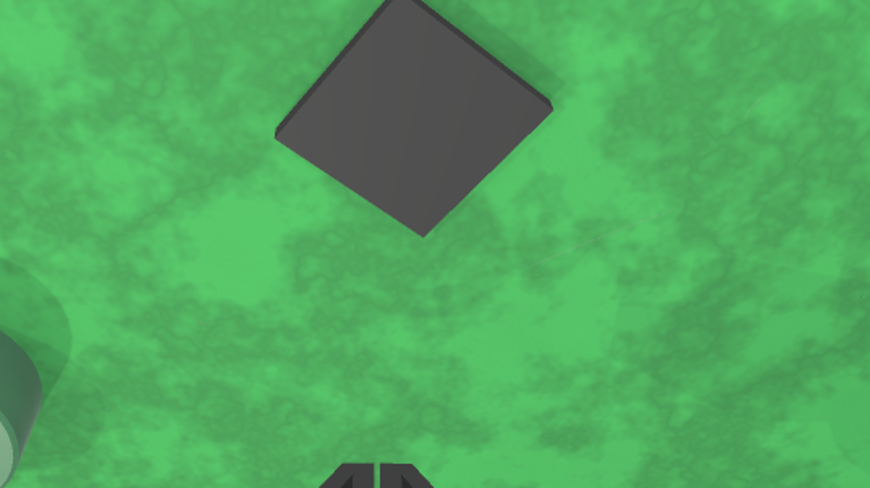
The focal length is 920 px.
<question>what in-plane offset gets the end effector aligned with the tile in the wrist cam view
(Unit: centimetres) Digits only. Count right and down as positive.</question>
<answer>0.8, -0.5</answer>
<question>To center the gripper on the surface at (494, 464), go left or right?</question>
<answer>right</answer>
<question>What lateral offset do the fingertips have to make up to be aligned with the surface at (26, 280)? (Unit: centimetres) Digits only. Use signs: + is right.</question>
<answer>-9.2</answer>
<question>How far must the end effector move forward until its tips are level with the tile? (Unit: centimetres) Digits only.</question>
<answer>10.0</answer>
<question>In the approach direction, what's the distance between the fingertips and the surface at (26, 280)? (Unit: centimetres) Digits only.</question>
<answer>10.3</answer>
